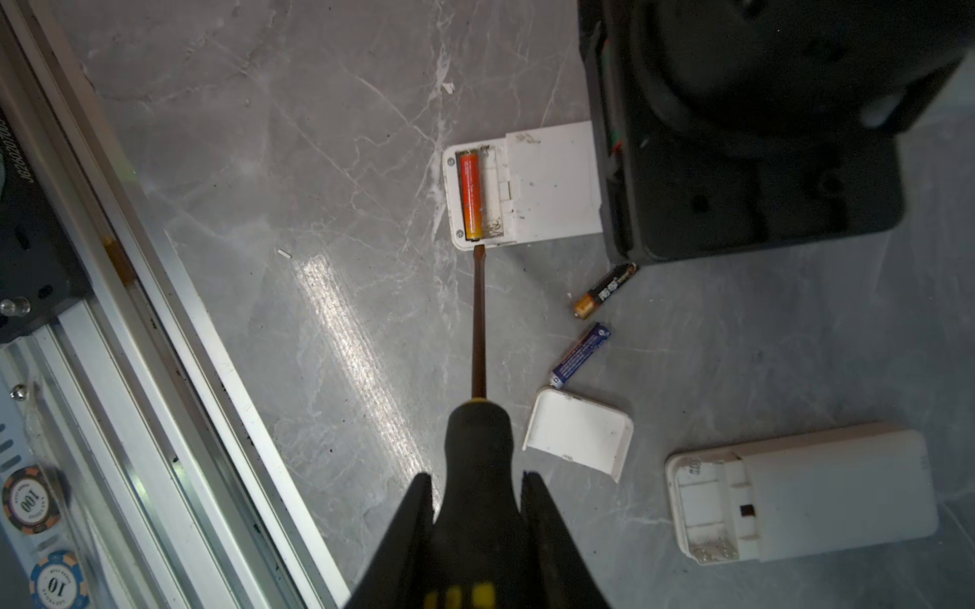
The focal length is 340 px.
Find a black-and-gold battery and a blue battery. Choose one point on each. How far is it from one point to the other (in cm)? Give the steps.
Black-and-gold battery: pixel (604, 291), depth ≈ 19.2 cm
Blue battery: pixel (581, 355), depth ≈ 19.3 cm
Difference across the image ≈ 3.6 cm
Depth difference = 19.3 − 19.2 = 0.1 cm
Distance = √(difference across the image² + depth difference²) = √(3.6² + 0.1²) = 3.6 cm
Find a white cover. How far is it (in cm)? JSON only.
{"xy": [578, 434], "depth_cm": 20.1}
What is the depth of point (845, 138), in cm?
8.7
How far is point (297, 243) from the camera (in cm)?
21.2
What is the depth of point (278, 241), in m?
0.213
